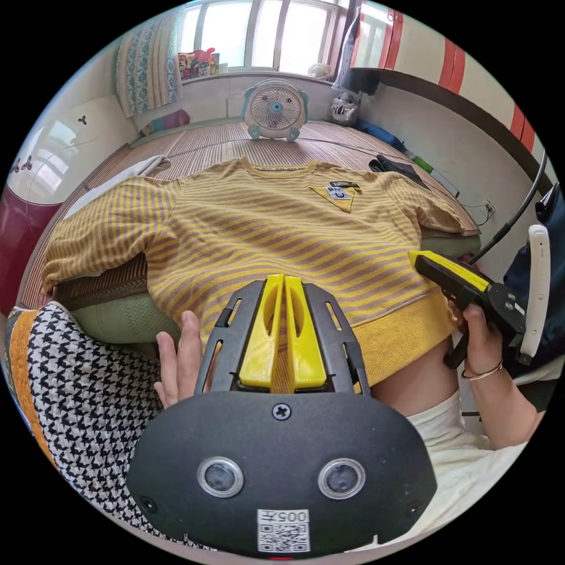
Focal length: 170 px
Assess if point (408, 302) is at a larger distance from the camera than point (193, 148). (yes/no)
No.

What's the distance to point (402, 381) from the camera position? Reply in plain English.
The camera is 205 mm from point (402, 381).

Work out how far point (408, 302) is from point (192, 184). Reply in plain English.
666 mm or so.

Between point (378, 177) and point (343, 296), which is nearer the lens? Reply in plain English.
It's point (343, 296).

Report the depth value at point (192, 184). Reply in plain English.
Approximately 445 mm.

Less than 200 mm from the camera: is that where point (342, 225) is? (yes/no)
No.

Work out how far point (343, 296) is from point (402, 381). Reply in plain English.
Roughly 182 mm.

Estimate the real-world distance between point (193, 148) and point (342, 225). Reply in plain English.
Roughly 925 mm in a straight line.

